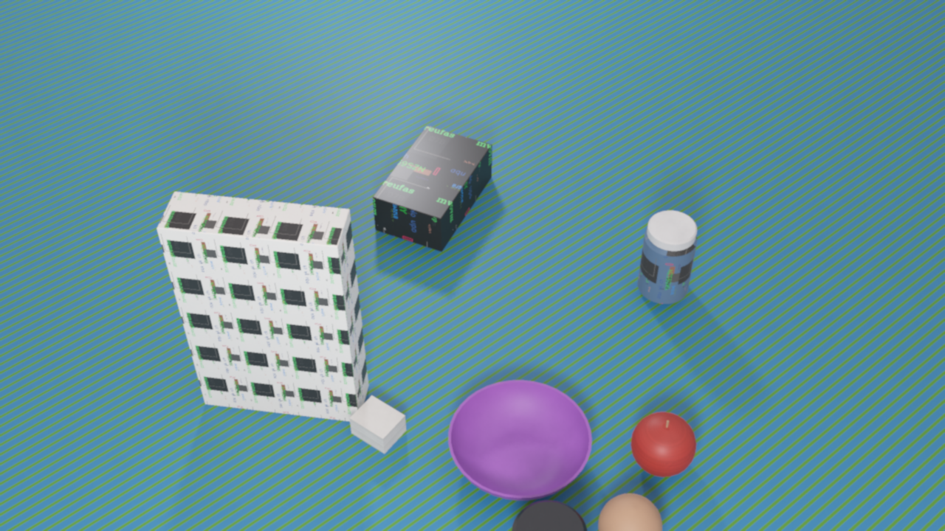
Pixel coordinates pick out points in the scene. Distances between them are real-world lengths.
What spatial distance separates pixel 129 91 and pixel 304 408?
2.290ft

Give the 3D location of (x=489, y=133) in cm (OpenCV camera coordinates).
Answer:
(2.6, -19.5, 172.8)

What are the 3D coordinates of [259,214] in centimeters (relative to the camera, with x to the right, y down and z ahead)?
(-21.5, -5.1, 118.7)

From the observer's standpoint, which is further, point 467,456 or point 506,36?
point 506,36

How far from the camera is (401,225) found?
1.56 metres

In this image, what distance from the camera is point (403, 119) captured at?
1750 millimetres

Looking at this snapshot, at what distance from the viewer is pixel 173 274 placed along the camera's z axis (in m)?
1.22

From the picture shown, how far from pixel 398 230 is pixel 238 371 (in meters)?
0.33

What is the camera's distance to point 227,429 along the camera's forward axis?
4.462ft

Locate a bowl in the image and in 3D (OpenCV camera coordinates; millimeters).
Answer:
(520, 439), at (54, 200, 1344)

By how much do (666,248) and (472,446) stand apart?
337 millimetres

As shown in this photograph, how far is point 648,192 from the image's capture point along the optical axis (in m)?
1.64

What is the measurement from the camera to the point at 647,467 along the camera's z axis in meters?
1.29

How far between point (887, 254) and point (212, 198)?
34.93 inches

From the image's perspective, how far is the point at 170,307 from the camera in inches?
58.74

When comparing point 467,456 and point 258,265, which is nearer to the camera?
point 258,265

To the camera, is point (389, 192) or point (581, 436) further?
point (389, 192)

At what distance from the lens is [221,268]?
120.4 cm
